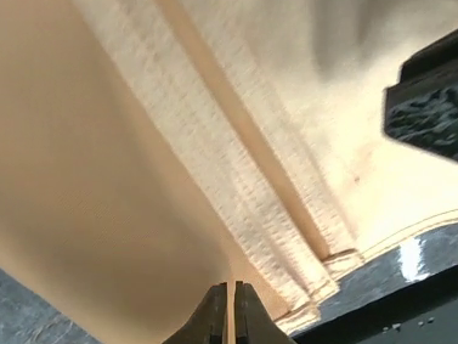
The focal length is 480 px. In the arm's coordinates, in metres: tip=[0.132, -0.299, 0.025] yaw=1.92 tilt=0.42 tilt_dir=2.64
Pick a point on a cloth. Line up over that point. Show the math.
Cloth: at (143, 122)
Spot straight below the gripper: (220, 276)
Gap right in the image ≈ -0.018 m
Gap up in the image ≈ 0.056 m
Image right, in the arm's axes = (cos(yaw), sin(yaw)) = (cos(1.92), sin(1.92)) = (-0.342, 0.940)
Image up, in the arm's axes = (-sin(yaw), cos(yaw)) = (-0.940, -0.342)
Move = gap right × image right + gap up × image up = -0.018 × (-0.342, 0.940) + 0.056 × (-0.940, -0.342) = (-0.046, -0.036) m
New position = tip + move = (0.132, -0.299) + (-0.046, -0.036) = (0.086, -0.335) m
Distance to move = √((-0.046)² + (-0.036)²) = 0.058 m
Lined up before moving (within 0.02 m)? 0.058 ≥ 0.02, so no
